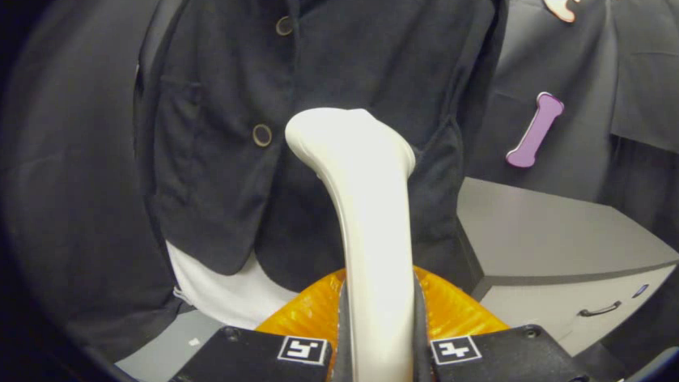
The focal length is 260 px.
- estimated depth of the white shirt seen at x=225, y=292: 33.0 centimetres
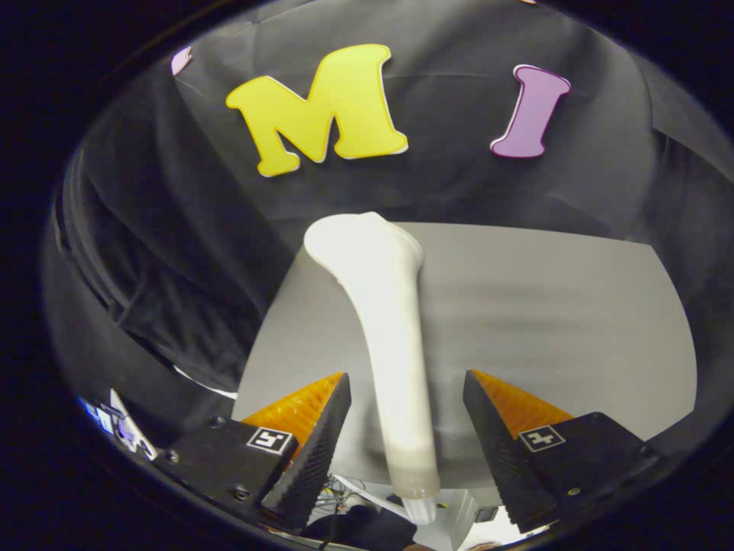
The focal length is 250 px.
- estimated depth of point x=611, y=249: 21.8 centimetres
